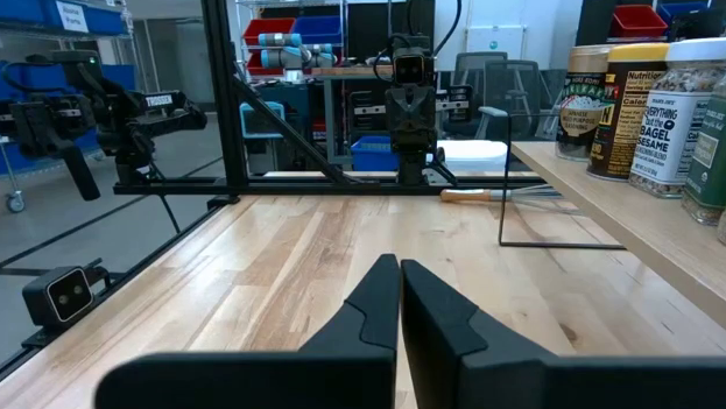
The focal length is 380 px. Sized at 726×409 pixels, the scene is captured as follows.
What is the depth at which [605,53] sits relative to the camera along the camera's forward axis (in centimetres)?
34.4

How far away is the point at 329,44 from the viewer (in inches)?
98.80

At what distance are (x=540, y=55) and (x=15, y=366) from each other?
4.526 m

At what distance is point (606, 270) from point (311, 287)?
1.192 feet

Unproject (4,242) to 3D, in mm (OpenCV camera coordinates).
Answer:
(-2290, 245, 2391)

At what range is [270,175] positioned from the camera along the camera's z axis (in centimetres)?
89.3

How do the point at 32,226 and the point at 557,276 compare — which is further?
the point at 32,226

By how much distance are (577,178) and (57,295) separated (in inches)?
19.84

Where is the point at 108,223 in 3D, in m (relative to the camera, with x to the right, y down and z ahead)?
(-1.823, 0.134, 2.692)

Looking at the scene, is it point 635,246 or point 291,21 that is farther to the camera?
point 291,21

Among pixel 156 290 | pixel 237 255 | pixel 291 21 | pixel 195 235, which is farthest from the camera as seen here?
pixel 291 21

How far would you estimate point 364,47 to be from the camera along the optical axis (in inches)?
101.28

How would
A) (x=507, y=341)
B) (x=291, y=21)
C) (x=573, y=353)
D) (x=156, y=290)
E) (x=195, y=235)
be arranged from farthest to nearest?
(x=291, y=21)
(x=195, y=235)
(x=156, y=290)
(x=573, y=353)
(x=507, y=341)

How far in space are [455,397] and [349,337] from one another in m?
0.020

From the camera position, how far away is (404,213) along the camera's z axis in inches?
25.94

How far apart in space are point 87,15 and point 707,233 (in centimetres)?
421.3

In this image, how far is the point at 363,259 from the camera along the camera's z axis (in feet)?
1.676

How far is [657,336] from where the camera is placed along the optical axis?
1.150 feet

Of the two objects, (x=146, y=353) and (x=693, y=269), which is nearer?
(x=693, y=269)

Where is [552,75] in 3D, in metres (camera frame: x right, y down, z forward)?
(1.885, -1.284, 3.749)

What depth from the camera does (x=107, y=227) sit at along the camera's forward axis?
2593 millimetres

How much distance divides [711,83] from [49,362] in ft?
1.849

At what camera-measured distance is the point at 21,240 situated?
7.889 feet
